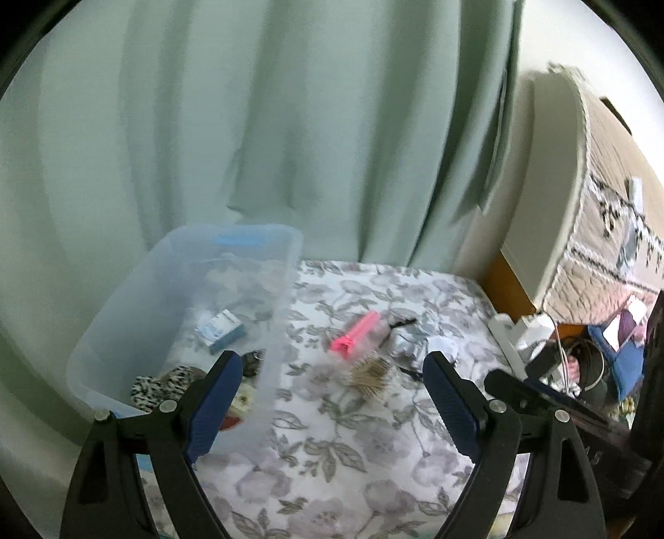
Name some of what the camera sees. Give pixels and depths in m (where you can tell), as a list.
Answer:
- pale green curtain [291,125]: 0.363 m
- quilted bed [614,216]

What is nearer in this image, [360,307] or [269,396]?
[269,396]

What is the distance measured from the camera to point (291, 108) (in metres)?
0.340

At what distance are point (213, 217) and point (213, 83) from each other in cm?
27.1

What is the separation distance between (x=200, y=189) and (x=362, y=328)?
38.5 cm

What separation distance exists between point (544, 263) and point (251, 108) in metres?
0.611

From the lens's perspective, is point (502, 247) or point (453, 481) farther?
point (502, 247)

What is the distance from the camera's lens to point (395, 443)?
0.273 meters

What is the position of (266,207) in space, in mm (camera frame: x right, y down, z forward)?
(-132, -161, 497)

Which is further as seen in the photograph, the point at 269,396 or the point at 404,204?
the point at 404,204

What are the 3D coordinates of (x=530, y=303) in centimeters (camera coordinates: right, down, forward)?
(39.7, 3.7, 38.7)

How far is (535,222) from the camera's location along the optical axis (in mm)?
377

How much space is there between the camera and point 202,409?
0.070m

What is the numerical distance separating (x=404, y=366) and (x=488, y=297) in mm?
345

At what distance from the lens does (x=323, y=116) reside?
357 mm

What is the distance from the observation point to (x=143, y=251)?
0.371 m

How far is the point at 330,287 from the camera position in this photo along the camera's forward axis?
0.521 m

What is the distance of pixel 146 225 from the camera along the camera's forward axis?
0.382 meters
